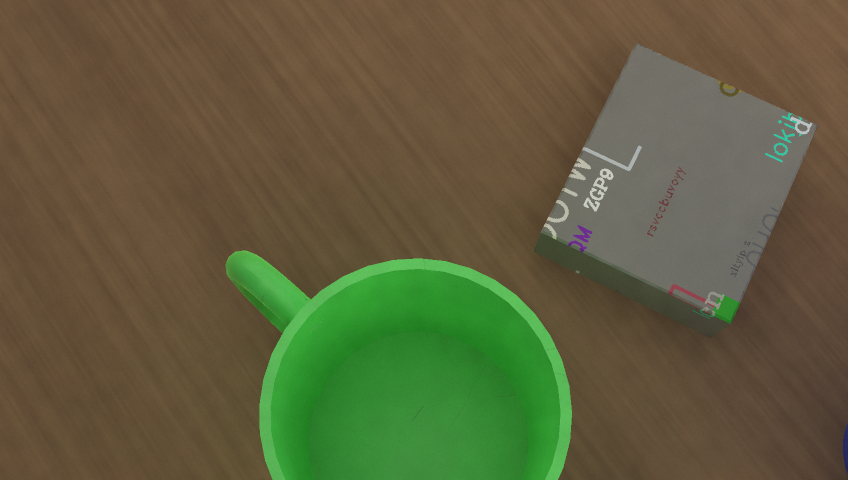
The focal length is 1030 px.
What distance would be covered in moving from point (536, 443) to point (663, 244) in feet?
0.270

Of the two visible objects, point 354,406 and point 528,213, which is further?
point 528,213

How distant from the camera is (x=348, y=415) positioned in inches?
14.24

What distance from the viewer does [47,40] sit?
15.99 inches

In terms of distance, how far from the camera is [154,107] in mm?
398

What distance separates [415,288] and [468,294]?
1.7 cm

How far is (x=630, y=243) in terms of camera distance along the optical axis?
13.95 inches

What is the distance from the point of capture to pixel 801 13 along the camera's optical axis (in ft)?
1.339

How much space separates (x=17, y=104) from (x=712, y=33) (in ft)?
0.891

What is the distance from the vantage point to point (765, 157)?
1.190 feet

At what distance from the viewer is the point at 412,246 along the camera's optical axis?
38.3 cm

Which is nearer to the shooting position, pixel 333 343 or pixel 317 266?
pixel 333 343

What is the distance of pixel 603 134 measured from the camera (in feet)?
1.198

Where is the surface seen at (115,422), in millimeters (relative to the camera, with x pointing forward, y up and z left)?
(365, -64, 109)

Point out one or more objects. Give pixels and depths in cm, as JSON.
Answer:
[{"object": "box", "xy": [676, 191], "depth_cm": 35.9}]

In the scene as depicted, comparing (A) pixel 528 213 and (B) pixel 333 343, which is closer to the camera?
(B) pixel 333 343

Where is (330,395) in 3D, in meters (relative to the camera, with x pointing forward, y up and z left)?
(0.364, -0.055, 0.033)

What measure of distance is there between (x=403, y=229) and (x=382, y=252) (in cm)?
1.2
